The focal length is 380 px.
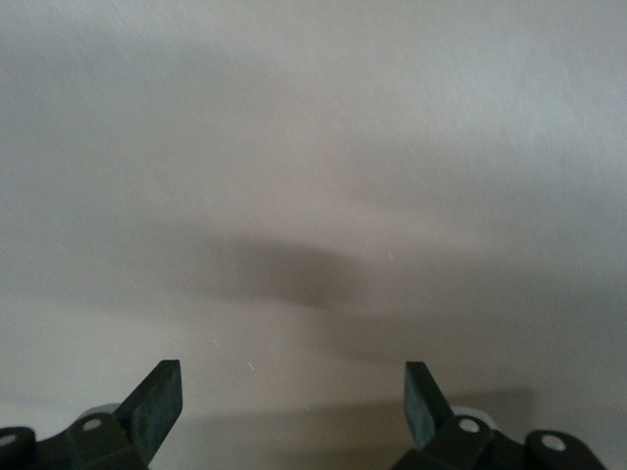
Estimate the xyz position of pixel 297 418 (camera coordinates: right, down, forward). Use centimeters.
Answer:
(-1.3, 11.7, 24.7)

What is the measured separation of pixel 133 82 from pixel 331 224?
0.116m

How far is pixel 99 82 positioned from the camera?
0.578ft

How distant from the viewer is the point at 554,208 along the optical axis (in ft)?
0.636

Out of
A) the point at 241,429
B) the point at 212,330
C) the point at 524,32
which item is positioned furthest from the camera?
the point at 241,429

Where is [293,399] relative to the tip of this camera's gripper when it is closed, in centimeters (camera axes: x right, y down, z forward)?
(-0.4, 4.0, 7.7)

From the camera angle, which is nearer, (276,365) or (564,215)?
(564,215)

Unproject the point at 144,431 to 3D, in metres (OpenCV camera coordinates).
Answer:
(-0.054, 0.061, 0.119)

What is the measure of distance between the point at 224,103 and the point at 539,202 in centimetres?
16.4

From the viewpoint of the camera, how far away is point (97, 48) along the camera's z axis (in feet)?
0.561

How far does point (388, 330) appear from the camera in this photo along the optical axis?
0.221 meters

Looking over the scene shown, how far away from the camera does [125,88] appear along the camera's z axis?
0.177m

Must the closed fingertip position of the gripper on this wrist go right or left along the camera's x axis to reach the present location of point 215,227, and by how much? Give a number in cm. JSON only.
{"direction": "left", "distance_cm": 4.3}

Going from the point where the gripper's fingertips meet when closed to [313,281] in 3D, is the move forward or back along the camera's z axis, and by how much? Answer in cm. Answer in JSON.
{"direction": "forward", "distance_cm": 4.7}

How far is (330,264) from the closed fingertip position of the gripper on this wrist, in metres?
0.067

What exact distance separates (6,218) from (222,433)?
0.597 ft

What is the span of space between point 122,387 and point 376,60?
0.793ft

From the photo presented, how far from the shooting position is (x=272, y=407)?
0.801ft

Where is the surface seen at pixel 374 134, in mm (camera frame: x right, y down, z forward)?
(28, -50, 183)

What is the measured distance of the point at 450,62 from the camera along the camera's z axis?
0.170 metres

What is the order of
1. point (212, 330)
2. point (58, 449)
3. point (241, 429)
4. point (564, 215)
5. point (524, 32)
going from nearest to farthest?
point (58, 449)
point (524, 32)
point (564, 215)
point (212, 330)
point (241, 429)

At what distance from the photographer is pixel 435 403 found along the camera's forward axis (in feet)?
0.389

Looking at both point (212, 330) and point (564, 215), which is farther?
point (212, 330)

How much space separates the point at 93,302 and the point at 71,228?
0.045 metres

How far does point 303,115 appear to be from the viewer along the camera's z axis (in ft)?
0.590

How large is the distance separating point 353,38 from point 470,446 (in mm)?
161

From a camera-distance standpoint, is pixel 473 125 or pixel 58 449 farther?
pixel 473 125
